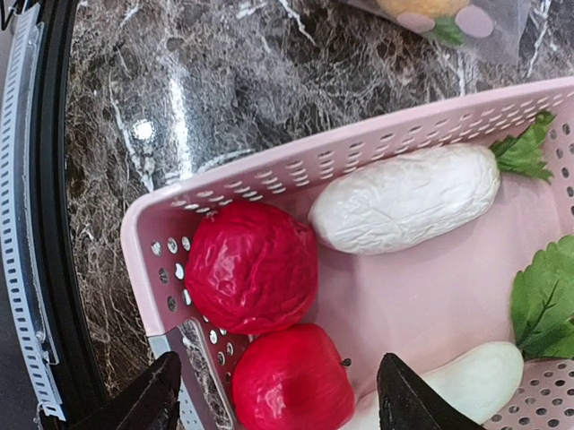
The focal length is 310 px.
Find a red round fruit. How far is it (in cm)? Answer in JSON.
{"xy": [252, 281], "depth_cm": 13.7}
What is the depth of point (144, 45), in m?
0.231
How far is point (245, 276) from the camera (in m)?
0.136
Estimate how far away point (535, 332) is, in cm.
15.5
